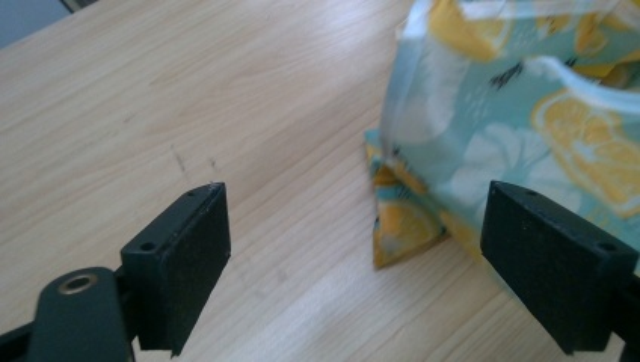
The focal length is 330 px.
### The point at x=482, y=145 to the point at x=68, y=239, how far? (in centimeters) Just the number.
27.3

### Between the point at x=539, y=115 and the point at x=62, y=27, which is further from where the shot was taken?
point at x=62, y=27

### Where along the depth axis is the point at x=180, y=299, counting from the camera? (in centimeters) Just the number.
7.1

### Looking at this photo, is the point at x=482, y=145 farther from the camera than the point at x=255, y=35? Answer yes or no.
no

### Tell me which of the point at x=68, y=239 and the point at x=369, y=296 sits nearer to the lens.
point at x=369, y=296

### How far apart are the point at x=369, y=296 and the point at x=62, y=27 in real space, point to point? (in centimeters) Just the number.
43.5

